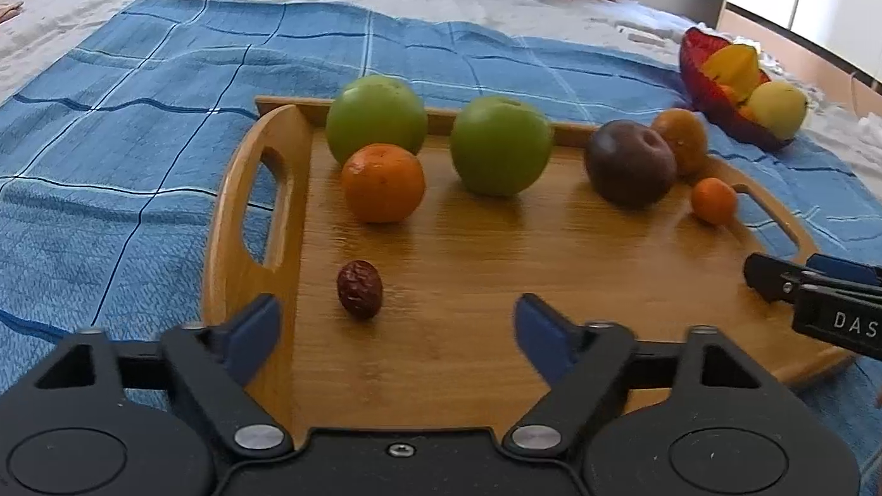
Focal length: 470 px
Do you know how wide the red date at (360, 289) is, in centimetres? 1.8
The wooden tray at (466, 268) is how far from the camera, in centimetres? 22.3
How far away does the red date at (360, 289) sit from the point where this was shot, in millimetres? 181
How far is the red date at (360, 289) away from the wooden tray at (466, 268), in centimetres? 6.3
